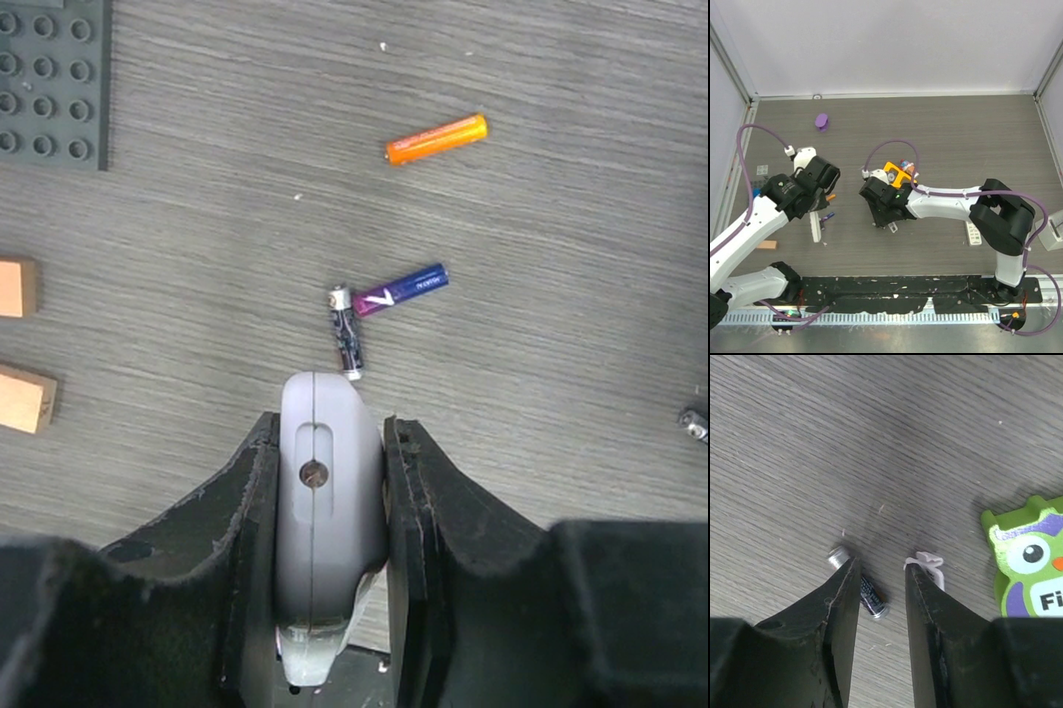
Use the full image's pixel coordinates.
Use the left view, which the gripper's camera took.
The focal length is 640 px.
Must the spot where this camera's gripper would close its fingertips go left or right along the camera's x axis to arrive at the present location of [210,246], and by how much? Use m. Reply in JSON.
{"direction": "left", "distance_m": 0.064}

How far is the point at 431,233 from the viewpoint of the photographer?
28.6 centimetres

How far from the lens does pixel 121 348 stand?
0.306m

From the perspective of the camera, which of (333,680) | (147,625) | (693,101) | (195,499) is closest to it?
(147,625)

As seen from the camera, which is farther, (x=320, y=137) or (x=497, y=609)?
(x=320, y=137)

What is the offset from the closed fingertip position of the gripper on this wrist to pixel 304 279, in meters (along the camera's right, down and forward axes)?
(-0.020, -0.053, 0.144)

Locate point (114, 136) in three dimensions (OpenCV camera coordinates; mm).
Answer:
(-107, -98, 285)

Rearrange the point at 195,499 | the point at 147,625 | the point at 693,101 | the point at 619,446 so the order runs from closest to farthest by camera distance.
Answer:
the point at 147,625 → the point at 195,499 → the point at 693,101 → the point at 619,446

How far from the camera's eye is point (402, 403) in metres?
0.304

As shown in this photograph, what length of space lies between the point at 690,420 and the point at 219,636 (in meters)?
0.288

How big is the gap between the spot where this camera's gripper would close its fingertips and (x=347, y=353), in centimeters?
14.3

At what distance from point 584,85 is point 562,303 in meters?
0.094

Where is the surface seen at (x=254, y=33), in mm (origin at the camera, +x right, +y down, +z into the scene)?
(-43, -138, 272)

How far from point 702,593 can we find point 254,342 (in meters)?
0.277

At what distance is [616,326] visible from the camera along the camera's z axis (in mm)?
290

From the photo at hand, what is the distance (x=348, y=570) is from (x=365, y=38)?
0.237m

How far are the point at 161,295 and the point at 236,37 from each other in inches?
4.68

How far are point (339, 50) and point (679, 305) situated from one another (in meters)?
0.188

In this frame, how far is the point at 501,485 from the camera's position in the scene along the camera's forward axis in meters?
0.309

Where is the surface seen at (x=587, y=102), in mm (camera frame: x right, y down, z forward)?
(100, -108, 271)

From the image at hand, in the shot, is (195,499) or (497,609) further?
(195,499)

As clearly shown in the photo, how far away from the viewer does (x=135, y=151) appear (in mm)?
286

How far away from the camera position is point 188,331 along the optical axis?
0.991ft

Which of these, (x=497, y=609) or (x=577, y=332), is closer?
(x=497, y=609)

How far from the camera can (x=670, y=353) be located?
0.291 meters

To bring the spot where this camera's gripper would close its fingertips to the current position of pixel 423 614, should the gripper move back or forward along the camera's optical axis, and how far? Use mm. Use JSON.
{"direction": "back", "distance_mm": 70}

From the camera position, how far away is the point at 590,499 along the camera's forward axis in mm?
308
